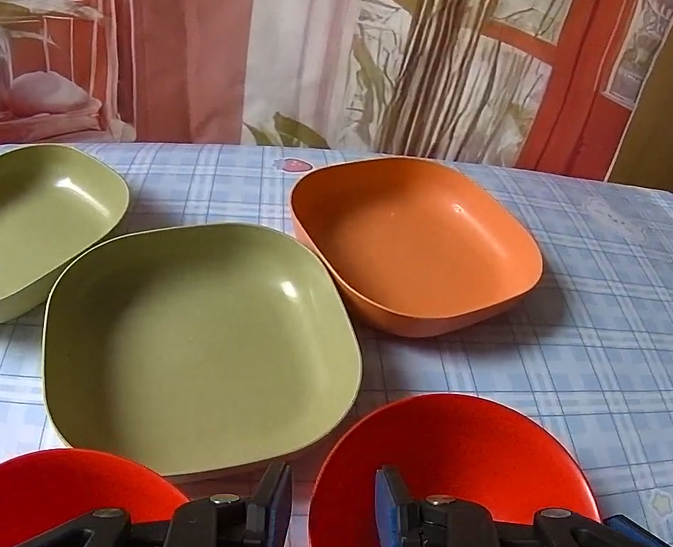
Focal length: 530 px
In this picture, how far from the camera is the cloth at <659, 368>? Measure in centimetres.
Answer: ~29.7 centimetres
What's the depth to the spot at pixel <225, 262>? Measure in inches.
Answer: ~10.9 inches
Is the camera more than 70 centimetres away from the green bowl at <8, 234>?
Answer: no
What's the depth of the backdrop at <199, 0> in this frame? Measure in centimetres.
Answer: ~40.6 centimetres
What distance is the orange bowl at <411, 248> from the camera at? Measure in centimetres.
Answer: ~33.6 centimetres
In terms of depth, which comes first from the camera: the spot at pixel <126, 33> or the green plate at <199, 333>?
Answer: the green plate at <199, 333>
